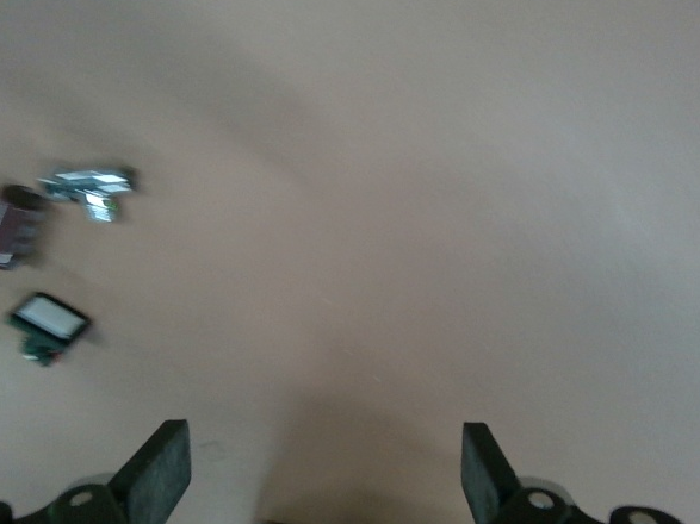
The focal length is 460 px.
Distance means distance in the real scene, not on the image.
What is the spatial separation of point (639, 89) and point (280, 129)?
0.761 feet

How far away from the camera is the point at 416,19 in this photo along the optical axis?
0.28 metres

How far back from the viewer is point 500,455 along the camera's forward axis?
126mm

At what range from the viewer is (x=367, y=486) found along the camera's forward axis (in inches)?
17.79

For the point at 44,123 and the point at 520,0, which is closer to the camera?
the point at 520,0

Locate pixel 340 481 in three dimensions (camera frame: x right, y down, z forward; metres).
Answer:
(-0.010, 0.219, 0.452)

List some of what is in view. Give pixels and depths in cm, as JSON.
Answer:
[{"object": "black switch", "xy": [45, 323], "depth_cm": 37.0}]

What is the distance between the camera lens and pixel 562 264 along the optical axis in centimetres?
34.2

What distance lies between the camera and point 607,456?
41.5cm

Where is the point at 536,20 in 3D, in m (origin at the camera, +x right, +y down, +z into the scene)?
(0.112, -0.146, 0.279)

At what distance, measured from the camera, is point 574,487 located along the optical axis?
1.425ft

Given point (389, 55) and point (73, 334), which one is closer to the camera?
point (389, 55)

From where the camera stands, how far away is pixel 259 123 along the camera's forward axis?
12.41 inches

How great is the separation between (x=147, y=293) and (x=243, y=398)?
4.96 inches

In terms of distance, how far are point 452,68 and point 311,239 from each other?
0.497 feet

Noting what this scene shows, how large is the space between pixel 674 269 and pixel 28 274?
0.51 meters

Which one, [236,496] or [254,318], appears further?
[236,496]

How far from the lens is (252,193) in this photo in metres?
0.34
